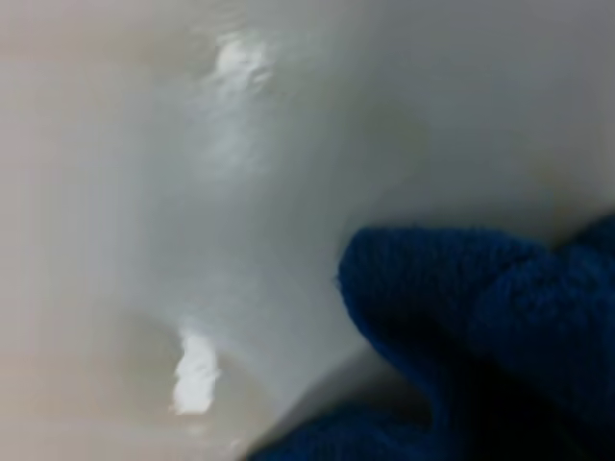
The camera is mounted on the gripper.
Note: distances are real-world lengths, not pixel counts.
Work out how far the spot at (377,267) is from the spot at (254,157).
About 0.035 meters, straight-line.
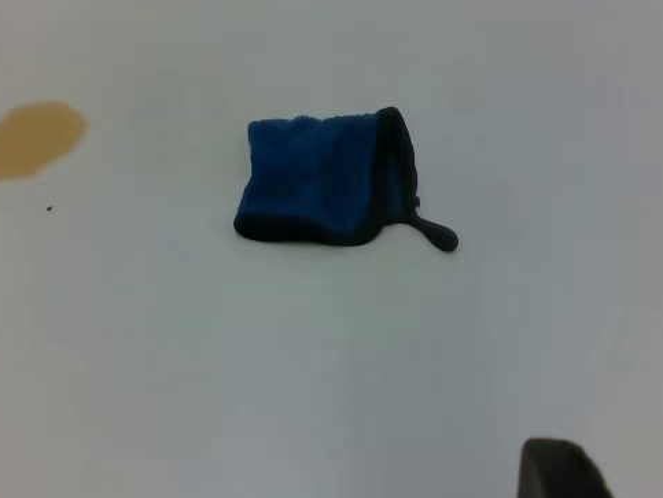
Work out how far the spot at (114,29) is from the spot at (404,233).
About 0.303 meters, straight-line.
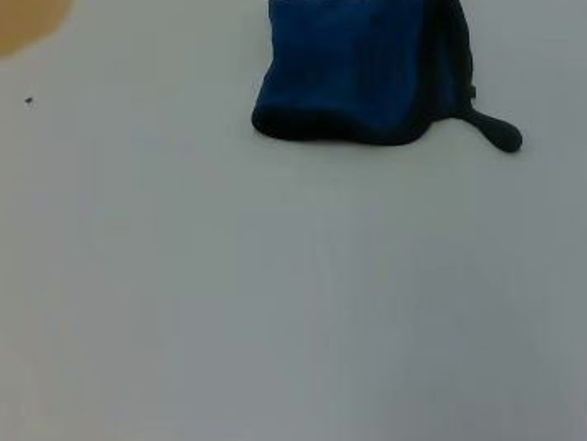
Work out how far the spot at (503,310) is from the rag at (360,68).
About 0.161 meters, straight-line.
